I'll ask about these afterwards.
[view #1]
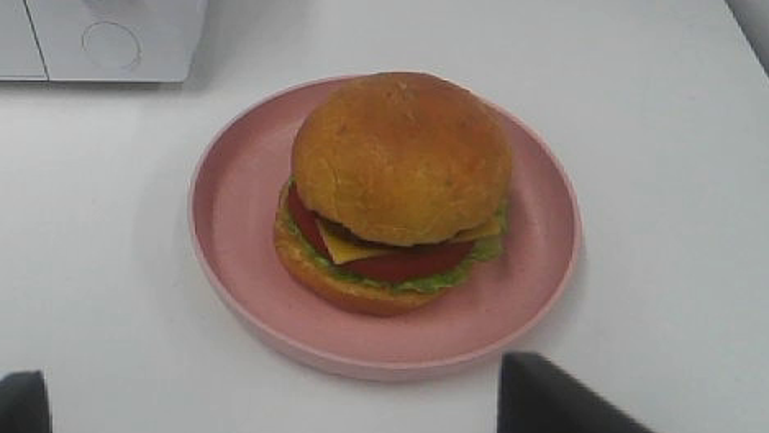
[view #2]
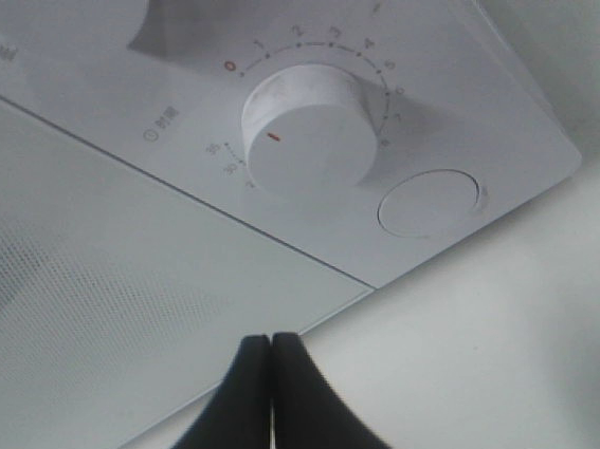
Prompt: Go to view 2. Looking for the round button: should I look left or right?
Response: Right

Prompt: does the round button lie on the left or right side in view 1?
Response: Left

